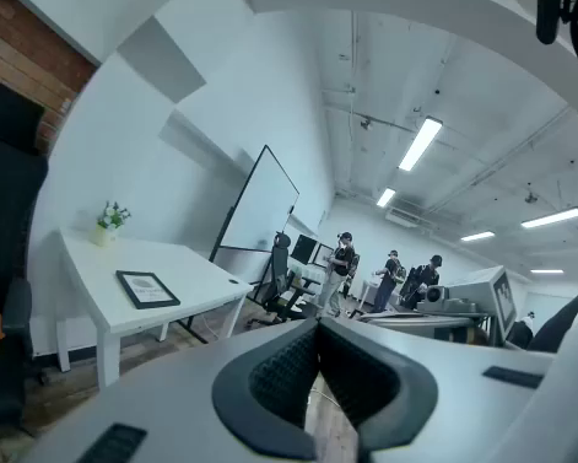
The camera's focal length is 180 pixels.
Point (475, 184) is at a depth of 8 feet.
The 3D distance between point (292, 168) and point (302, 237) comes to 4 feet.
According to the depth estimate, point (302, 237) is 11 feet from the camera.
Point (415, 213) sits 15 feet from the camera.
